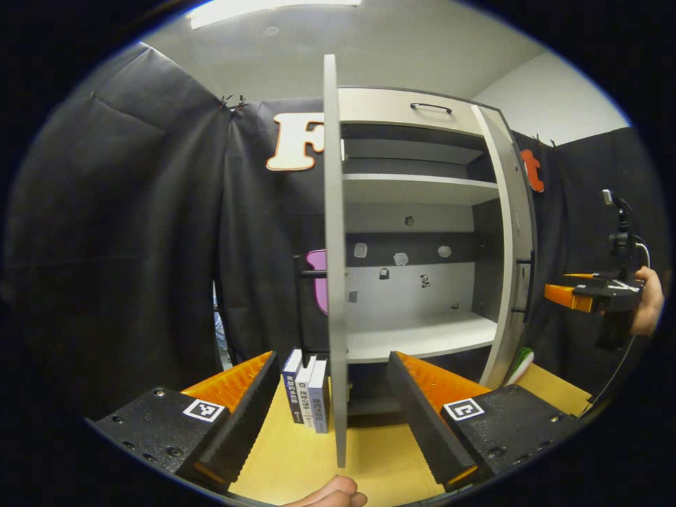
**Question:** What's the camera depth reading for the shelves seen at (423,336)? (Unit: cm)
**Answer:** 53.7

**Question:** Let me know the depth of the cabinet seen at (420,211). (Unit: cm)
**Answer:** 71.0

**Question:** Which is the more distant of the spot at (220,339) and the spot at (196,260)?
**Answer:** spot at (220,339)

